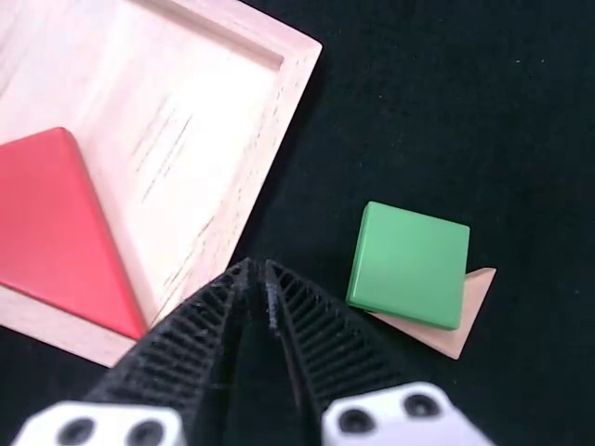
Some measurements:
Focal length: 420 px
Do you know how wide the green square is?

Looks like 3.6 centimeters.

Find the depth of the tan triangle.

Approximately 14.3 centimeters.

